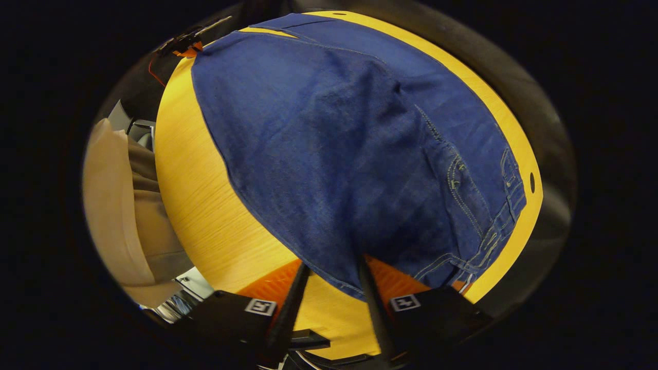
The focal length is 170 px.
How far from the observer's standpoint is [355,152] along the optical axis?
0.443 ft

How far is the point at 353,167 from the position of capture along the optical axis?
0.442 feet

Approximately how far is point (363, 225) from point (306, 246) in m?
0.051

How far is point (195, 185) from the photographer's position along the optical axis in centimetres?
14.4

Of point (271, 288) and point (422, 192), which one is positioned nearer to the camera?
point (271, 288)

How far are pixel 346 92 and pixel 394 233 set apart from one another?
15.2 cm

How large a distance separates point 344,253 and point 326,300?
7.2 cm

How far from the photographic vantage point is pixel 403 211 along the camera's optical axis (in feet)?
0.428

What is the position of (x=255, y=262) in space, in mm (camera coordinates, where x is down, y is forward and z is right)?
(83, 142, -73)

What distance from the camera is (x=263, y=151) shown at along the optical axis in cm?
13.7

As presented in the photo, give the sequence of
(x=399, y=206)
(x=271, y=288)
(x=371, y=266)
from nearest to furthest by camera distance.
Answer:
1. (x=271, y=288)
2. (x=371, y=266)
3. (x=399, y=206)

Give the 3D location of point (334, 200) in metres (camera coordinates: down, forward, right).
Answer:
(0.009, 0.131, 0.005)

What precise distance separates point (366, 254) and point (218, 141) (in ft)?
0.620

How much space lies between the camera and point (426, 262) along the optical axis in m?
0.121

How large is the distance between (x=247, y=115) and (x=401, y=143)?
0.500 ft

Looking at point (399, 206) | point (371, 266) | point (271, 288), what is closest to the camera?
point (271, 288)

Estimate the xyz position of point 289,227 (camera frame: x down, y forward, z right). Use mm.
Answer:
(35, 130, -31)

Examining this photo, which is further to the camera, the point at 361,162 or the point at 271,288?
the point at 361,162

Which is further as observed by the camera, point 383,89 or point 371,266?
point 383,89

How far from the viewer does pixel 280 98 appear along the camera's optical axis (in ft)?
0.452

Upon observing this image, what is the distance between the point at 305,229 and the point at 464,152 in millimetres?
182

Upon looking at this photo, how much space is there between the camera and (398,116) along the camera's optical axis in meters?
0.132

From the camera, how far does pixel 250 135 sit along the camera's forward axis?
5.48 inches
